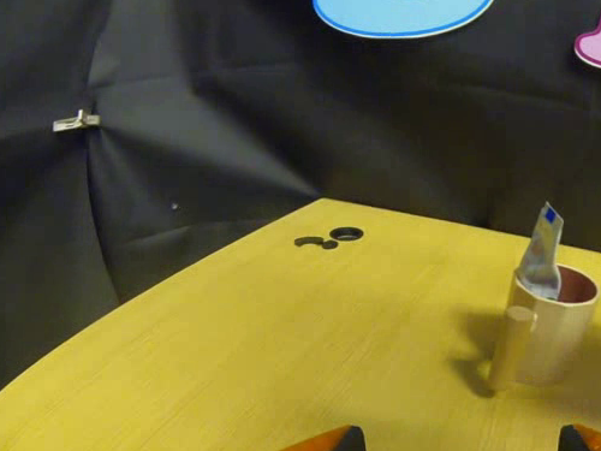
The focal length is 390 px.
The range offset of the surface at 488,16 beyond the toothpaste located at 540,253 is 15.4 cm.
The cup located at 554,333 appears at a camera distance of 23.1 cm.
The estimated depth of the surface at 578,411 from the camera is 21.2 cm.
The surface at 492,183 lies at roughly 52.5 cm from the camera.
